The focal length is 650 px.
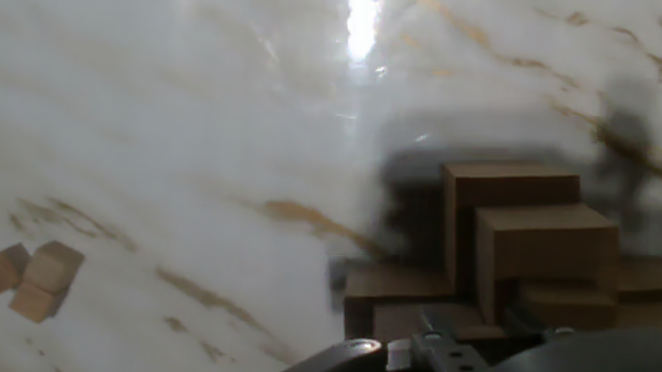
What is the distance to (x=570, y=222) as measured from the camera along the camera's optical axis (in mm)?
266

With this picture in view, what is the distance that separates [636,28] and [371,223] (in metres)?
0.178

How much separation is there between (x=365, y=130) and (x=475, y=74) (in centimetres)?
6.8

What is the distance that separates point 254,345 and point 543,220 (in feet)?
0.642

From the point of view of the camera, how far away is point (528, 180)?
302mm

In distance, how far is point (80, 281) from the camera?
390mm

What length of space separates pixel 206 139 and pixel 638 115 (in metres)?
0.239

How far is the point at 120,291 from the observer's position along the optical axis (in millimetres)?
389

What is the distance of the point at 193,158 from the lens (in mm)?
373

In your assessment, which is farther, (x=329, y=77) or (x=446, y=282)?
(x=329, y=77)

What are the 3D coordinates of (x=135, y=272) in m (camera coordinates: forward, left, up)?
(0.387, 0.113, -0.050)

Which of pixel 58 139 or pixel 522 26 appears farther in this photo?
pixel 58 139

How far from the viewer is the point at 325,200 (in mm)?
372

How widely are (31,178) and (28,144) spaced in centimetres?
2.0

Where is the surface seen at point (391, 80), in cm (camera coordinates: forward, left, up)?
(35.7, -3.3, 5.8)

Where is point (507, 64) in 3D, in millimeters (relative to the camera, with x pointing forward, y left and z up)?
(351, -96, 66)

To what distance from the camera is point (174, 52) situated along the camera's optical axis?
1.194 ft

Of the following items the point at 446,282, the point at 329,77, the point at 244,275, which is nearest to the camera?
the point at 446,282

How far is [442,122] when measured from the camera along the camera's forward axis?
0.359 meters

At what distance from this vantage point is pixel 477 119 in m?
0.358

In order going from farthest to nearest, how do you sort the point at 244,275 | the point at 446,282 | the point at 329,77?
the point at 244,275
the point at 329,77
the point at 446,282

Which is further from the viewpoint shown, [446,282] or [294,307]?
[294,307]

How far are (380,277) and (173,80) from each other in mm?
157
